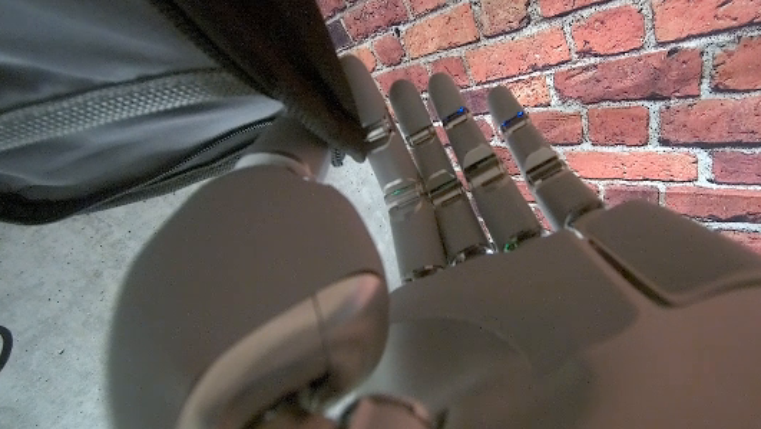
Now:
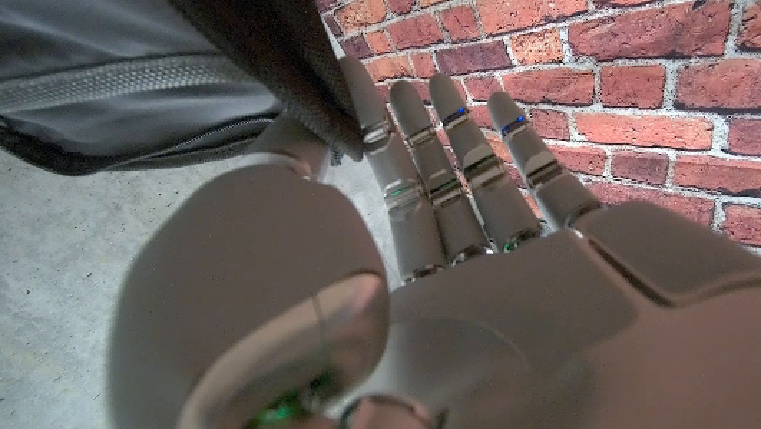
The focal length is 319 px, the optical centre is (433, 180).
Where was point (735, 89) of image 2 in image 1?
[714, 126]
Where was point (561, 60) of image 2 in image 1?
[548, 104]
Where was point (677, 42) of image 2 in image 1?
[656, 85]
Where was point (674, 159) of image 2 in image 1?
[664, 191]
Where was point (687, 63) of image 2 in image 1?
[667, 104]
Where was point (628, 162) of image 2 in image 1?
[620, 195]
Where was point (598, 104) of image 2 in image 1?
[587, 142]
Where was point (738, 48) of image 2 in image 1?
[712, 89]
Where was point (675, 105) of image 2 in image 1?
[660, 141]
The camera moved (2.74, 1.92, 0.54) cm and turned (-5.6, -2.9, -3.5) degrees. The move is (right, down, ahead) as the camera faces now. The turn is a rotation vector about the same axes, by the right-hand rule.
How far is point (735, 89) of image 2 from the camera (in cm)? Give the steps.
Match in image 1: (714, 126)
Lens distortion: small, but non-square pixels can throw off triangulation
Depth by eye ≈ 39.3 cm
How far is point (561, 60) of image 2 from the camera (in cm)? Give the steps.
Match in image 1: (548, 104)
Lens distortion: small, but non-square pixels can throw off triangulation
Depth by eye ≈ 52.7 cm
